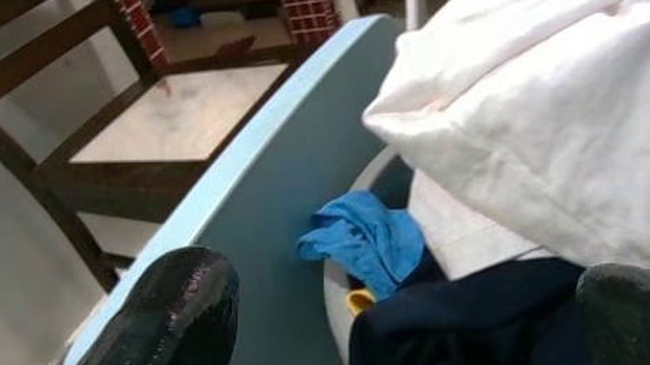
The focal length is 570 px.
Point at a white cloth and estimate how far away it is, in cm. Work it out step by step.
Pixel: (464, 239)
Edge pixels: (446, 273), (482, 215)
Apparent size = √((482 − 446)² + (273 − 215)²) = 68 px
True size ≈ 2.6 cm
Distance = focal length × true size ÷ apparent size = 570 × 2.6 ÷ 68 = 21.8 cm
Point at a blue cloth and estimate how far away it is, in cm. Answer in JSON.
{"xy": [373, 239], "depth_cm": 35.1}
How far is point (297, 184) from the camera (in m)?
0.374
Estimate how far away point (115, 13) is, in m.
1.094
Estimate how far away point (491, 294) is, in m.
0.213
